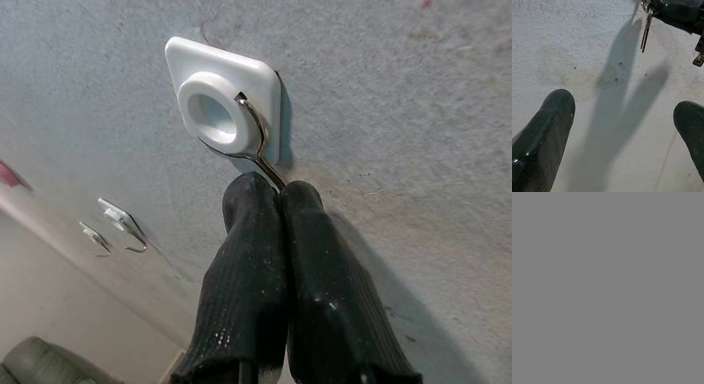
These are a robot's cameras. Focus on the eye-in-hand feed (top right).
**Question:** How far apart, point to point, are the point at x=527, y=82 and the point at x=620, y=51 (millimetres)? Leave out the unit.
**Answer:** 131

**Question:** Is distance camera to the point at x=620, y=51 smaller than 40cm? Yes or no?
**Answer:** yes

